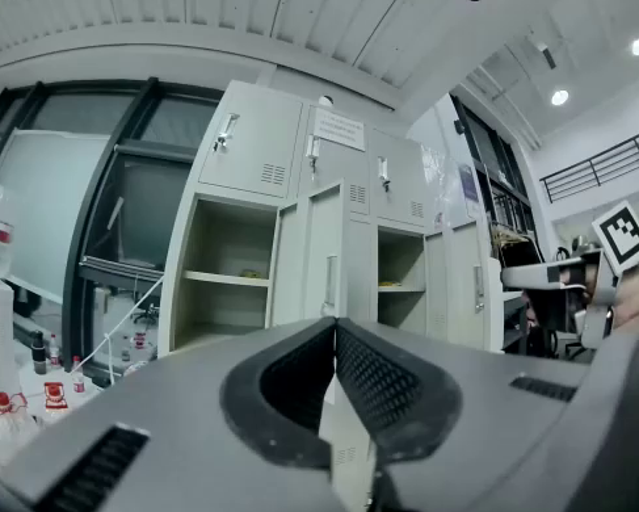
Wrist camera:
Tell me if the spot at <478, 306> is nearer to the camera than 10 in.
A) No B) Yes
A)
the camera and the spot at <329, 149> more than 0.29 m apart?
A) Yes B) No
A)
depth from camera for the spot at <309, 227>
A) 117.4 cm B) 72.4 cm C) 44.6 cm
C)
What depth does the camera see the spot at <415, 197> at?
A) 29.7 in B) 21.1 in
A)
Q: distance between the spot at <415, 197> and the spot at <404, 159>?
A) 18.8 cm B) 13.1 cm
A)
